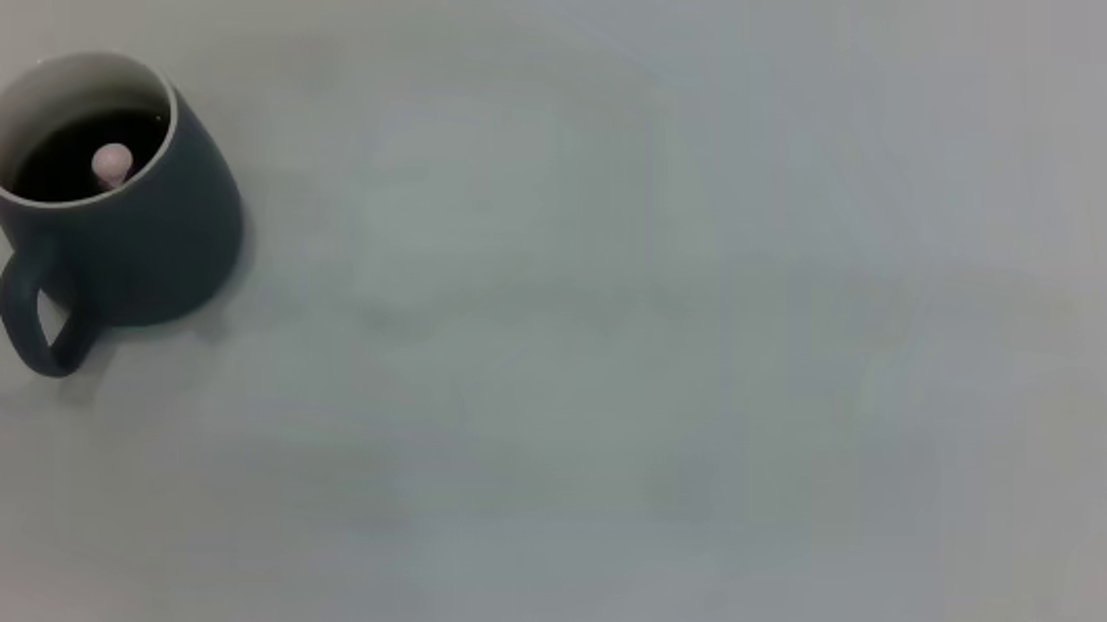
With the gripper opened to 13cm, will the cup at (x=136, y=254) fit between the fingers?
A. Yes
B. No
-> A.
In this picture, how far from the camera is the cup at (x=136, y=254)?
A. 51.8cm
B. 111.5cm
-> A.
